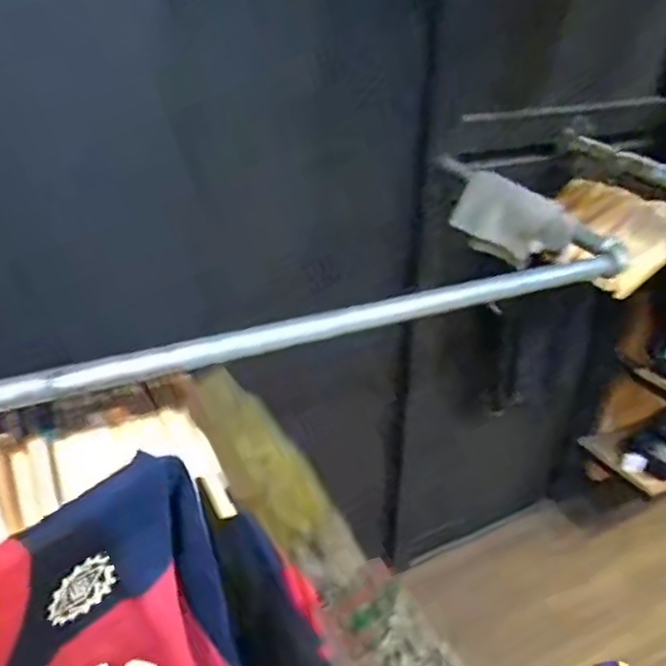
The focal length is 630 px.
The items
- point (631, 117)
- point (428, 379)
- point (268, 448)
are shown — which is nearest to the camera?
point (268, 448)

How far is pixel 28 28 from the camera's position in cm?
92.8

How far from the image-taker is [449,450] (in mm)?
2081

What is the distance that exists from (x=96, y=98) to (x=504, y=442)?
1.52m

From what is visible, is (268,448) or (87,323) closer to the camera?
(268,448)

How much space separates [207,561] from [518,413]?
1.66 meters

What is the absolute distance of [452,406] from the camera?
201.3 centimetres

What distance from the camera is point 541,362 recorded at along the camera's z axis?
182.6 cm

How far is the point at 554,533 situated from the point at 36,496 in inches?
73.08

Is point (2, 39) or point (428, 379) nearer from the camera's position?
point (2, 39)

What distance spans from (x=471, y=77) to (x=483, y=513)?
141.0 centimetres

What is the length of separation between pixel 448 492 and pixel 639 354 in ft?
2.60

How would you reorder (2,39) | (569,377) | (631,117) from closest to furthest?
(2,39) → (631,117) → (569,377)

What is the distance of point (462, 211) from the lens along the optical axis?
1164 mm

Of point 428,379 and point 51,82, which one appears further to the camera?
point 428,379

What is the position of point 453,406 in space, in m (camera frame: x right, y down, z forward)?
(0.396, 0.251, 2.012)

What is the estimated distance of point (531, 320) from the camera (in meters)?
1.77

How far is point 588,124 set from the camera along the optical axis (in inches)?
56.07

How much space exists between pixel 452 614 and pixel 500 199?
5.480ft

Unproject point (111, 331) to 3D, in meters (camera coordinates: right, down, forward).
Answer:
(-0.351, 0.007, 1.043)

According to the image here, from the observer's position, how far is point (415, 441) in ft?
6.85

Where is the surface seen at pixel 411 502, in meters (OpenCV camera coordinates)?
(0.281, 0.606, 2.139)

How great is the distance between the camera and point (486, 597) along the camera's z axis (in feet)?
7.06
